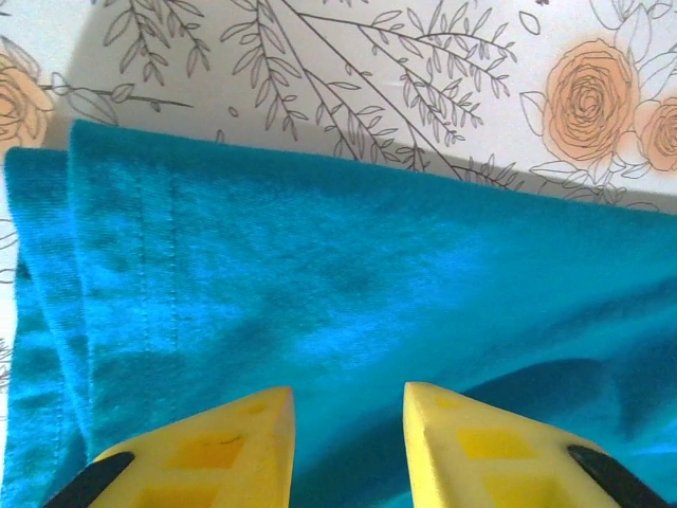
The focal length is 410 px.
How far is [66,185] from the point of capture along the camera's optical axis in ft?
0.293

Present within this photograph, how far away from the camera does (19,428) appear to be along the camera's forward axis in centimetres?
10.8

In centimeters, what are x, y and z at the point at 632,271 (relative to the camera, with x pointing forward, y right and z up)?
(14.4, 10.2, -0.6)

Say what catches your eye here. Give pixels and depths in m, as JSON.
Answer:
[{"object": "t-shirt", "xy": [370, 243], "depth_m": 0.112}]

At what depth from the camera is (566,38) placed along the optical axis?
0.131 metres

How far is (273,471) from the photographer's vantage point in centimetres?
7.0

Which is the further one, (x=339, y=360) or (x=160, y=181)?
(x=339, y=360)

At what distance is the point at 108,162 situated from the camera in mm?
89

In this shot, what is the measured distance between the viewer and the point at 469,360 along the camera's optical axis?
0.140 m

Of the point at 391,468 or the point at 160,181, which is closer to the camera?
the point at 160,181

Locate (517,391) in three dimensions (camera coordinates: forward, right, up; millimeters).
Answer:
(150, 64, -50)

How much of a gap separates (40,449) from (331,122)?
12.0 cm

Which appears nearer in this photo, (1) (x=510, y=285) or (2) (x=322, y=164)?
(2) (x=322, y=164)

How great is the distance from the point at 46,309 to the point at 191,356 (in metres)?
0.036

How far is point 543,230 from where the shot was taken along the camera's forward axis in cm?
12.5

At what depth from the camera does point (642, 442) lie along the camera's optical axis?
170 millimetres

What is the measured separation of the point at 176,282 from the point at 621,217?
0.459 feet

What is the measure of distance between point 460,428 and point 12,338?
113 mm
